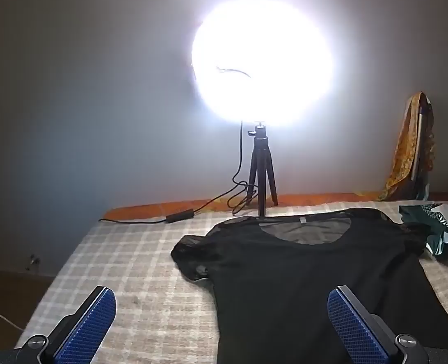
<question>Using depth, how far is point <105, 236> from the tripod at <261, 172>? In metres, please. Return JSON.</question>
<answer>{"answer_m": 0.400}</answer>
<question>If I'm looking through this camera, how far away is the tripod at <261, 172>? In metres, please. Return JSON.</question>
<answer>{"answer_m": 0.548}</answer>
<question>How far is the checked blanket at <144, 291> from where the picture was taken? In metres, please. Return JSON.</question>
<answer>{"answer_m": 0.379}</answer>
<question>Give the depth of point <105, 236> relative to the camera. In metres, please. Return JSON.</question>
<answer>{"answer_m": 0.553}</answer>
<question>Please report the distance between the lens and point <364, 59>. In metres, please. Return JSON.</question>
<answer>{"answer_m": 0.519}</answer>
<question>depth of point <169, 121>
In metres, please. Return JSON.</question>
<answer>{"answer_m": 0.596}</answer>
